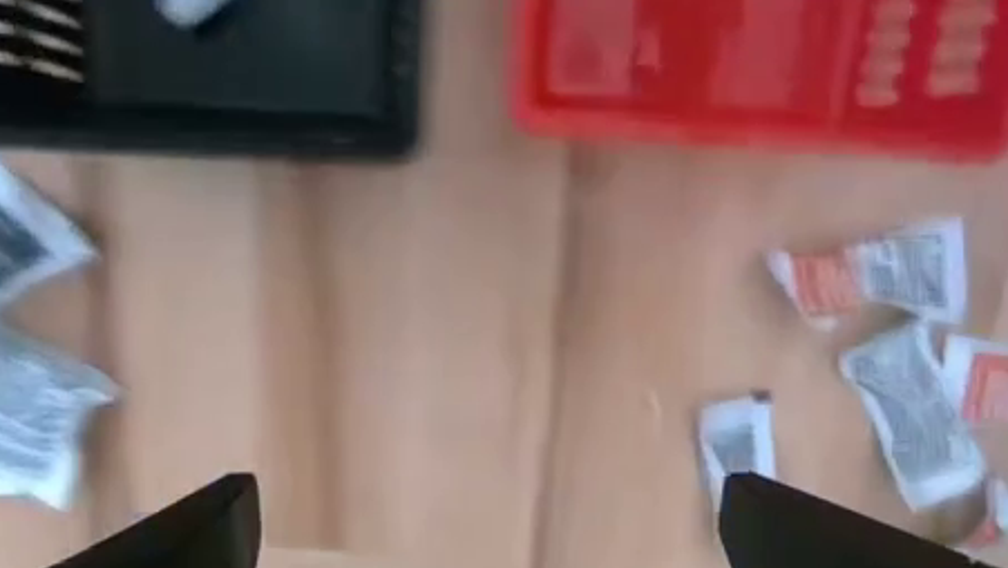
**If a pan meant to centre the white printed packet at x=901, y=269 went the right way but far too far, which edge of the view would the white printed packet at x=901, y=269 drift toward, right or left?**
left

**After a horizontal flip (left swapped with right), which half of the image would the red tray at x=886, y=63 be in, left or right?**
left

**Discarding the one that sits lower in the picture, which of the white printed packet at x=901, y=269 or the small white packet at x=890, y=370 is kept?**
the white printed packet

